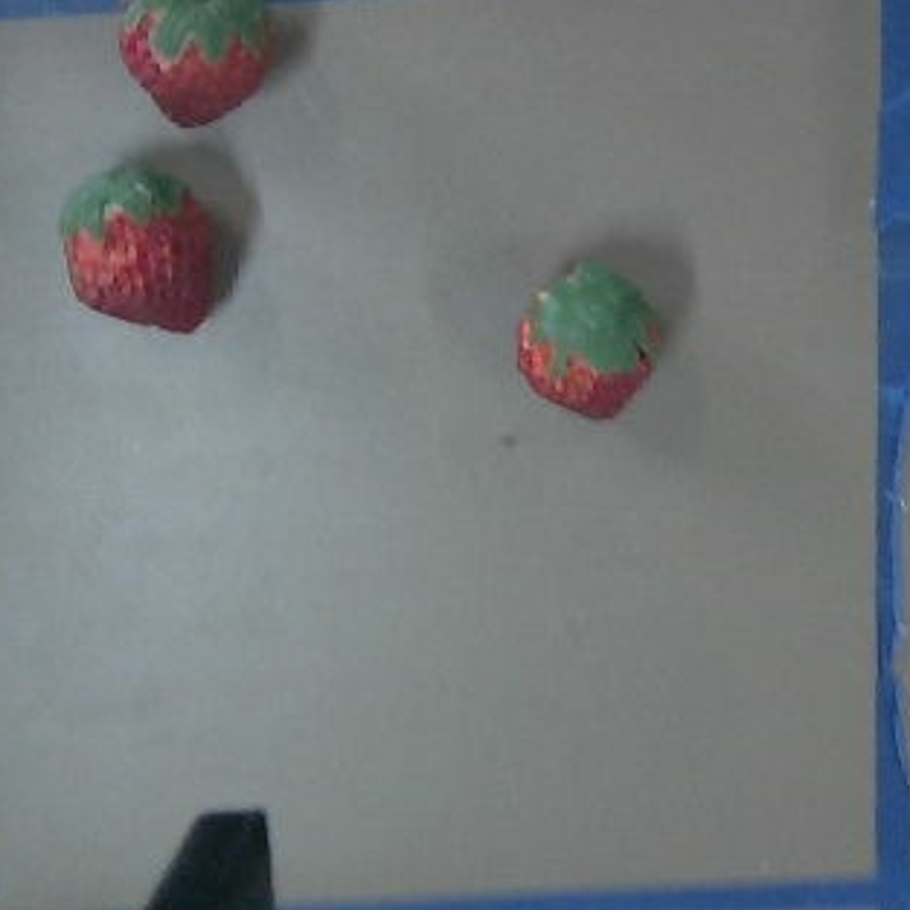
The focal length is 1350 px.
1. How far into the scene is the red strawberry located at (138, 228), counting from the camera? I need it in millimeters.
~283 mm
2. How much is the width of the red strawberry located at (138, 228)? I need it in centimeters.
~3.0 cm
